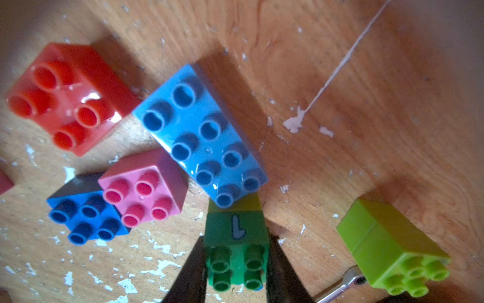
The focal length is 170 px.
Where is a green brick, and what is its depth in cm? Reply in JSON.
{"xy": [237, 228], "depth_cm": 8.6}
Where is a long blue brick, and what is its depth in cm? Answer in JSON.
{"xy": [201, 136], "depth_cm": 7.1}
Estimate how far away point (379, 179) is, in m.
0.115
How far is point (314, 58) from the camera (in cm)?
8.2
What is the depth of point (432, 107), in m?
0.095
